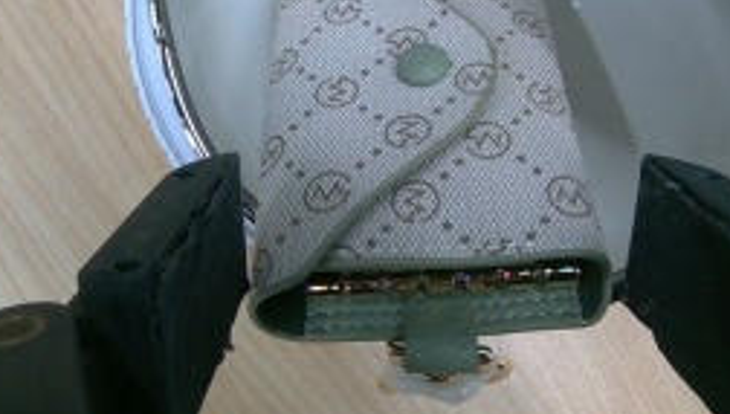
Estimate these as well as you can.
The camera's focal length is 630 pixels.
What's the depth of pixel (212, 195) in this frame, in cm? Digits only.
8.6
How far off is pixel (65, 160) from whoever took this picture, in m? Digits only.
0.195
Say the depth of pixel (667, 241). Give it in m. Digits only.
0.085
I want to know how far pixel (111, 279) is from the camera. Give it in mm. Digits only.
67
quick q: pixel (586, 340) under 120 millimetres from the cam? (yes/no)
no
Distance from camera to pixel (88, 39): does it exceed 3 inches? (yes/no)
yes
